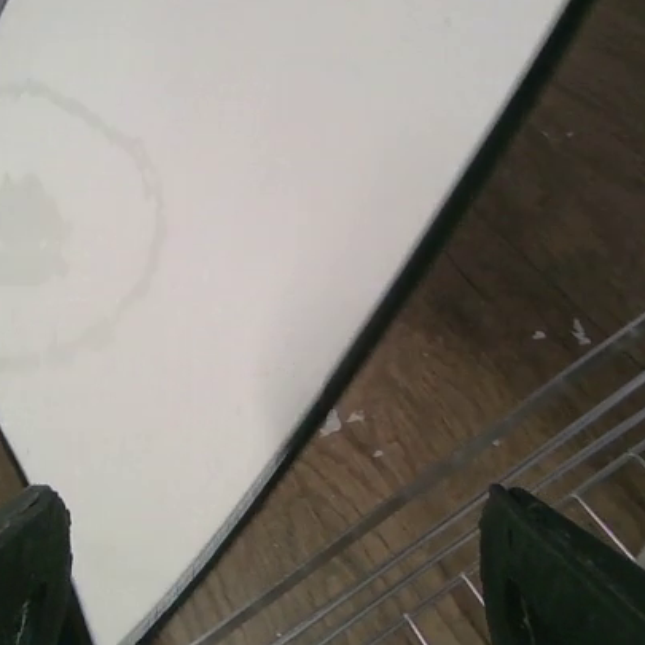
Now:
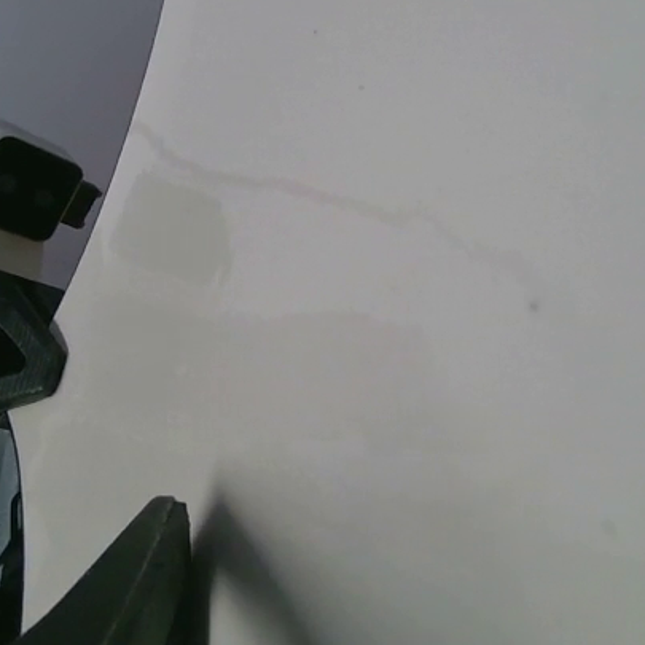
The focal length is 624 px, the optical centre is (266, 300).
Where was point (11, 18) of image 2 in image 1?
out of view
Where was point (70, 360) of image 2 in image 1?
moved
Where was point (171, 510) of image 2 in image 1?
on the gripper
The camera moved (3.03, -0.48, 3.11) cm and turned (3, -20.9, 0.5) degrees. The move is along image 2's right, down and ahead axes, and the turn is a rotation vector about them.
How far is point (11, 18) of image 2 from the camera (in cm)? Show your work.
Match in image 1: out of view, so can't triangulate
Depth ≈ 49.2 cm
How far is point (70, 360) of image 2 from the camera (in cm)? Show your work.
Match in image 1: it moved, so can't triangulate
Depth ≈ 20.7 cm
